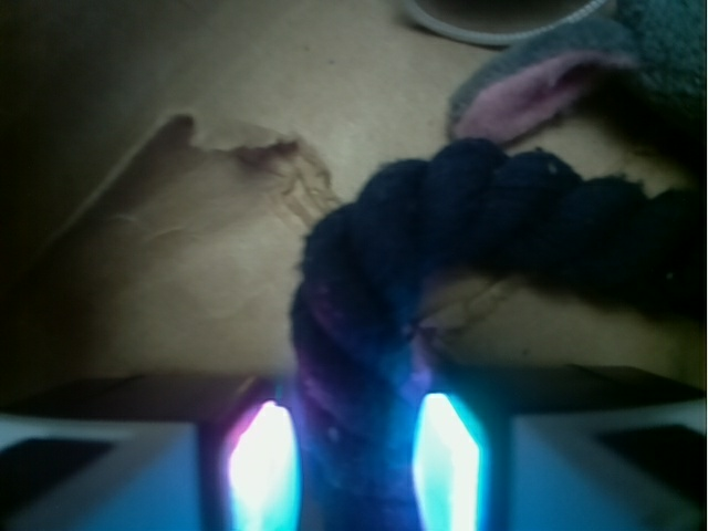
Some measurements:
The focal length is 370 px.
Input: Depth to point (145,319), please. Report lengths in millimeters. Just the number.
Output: 67
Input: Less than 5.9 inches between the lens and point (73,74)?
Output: Yes
